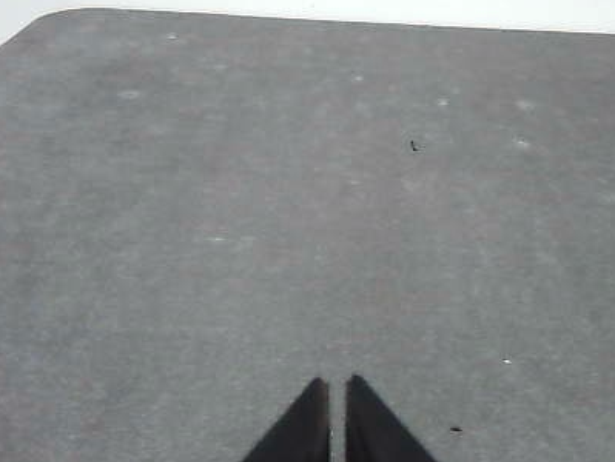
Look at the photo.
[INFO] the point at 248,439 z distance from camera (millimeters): 263
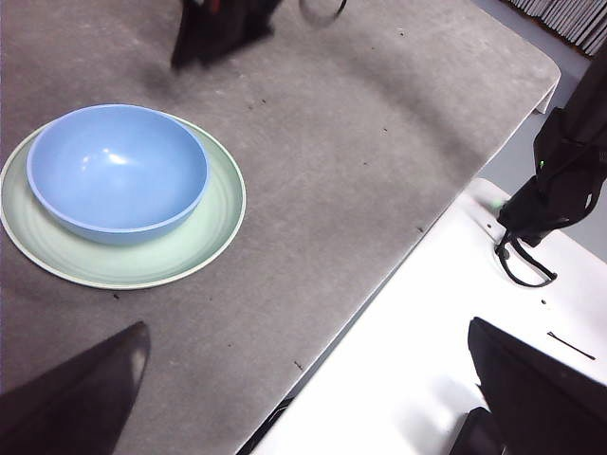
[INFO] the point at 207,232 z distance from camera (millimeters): 400
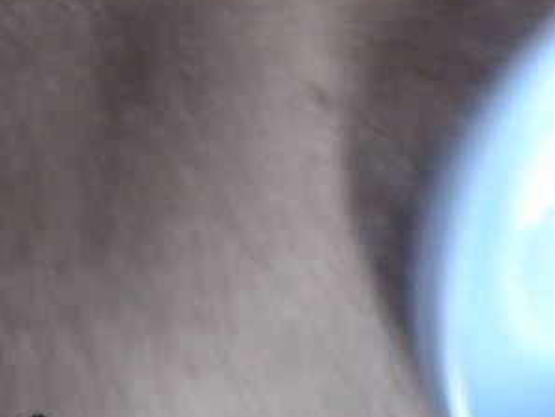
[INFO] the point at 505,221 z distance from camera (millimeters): 194
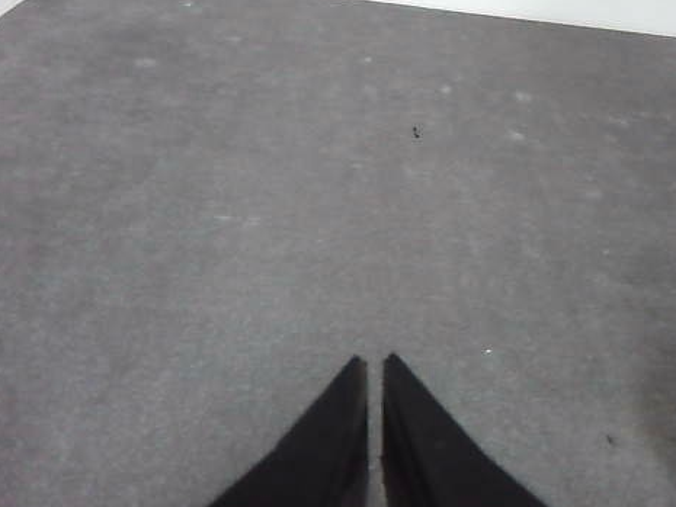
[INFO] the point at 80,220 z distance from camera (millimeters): 361
